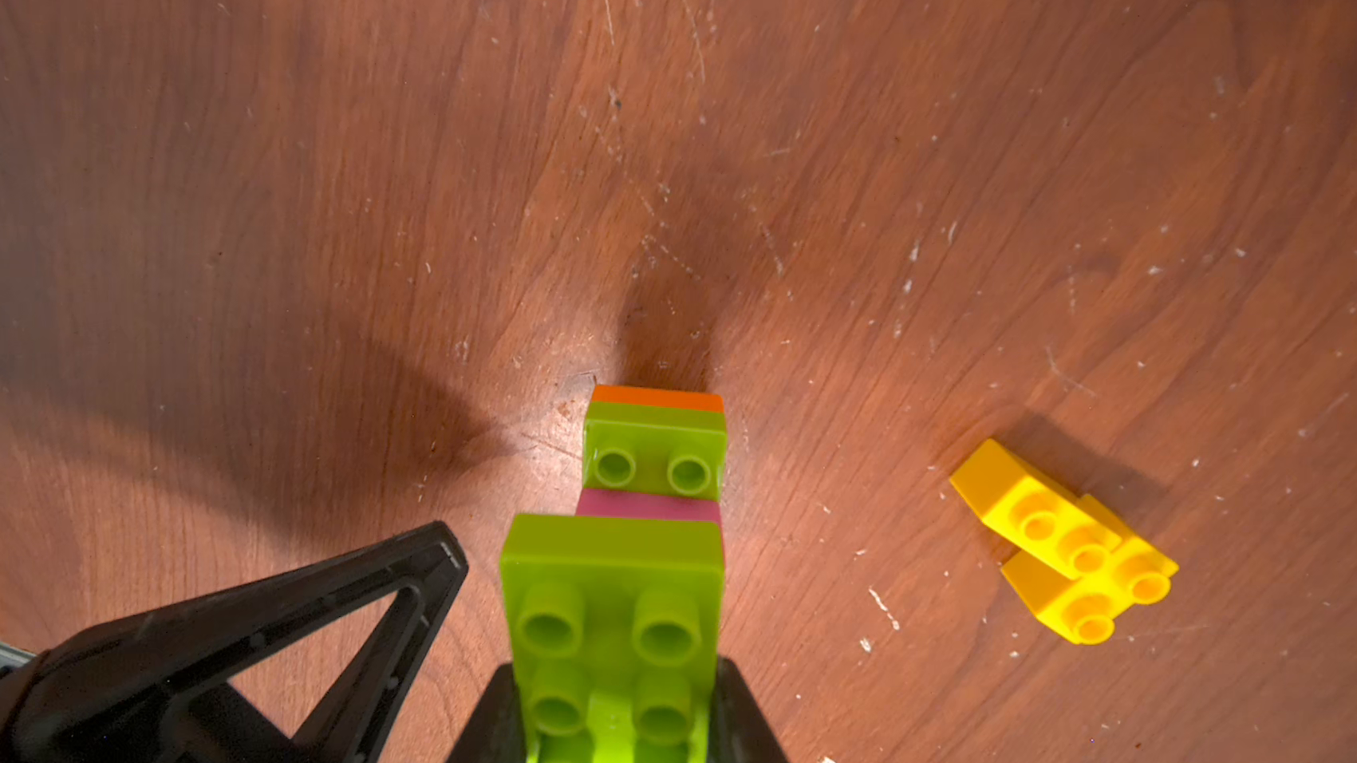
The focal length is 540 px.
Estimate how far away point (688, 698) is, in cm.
8.0
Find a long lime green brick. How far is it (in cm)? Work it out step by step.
Pixel: (613, 586)
Opposite edges: (518, 684), (710, 693)
Size in pixels = √((710 - 518)² + (693 - 684)²) = 192 px
Real size ≈ 2.9 cm
Distance from the camera = focal length · real size / size in pixels = 540 · 2.9 / 192 = 8.2 cm
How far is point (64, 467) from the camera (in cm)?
18.8
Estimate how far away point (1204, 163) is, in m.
0.122
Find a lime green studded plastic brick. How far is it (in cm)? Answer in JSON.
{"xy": [650, 449], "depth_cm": 11.8}
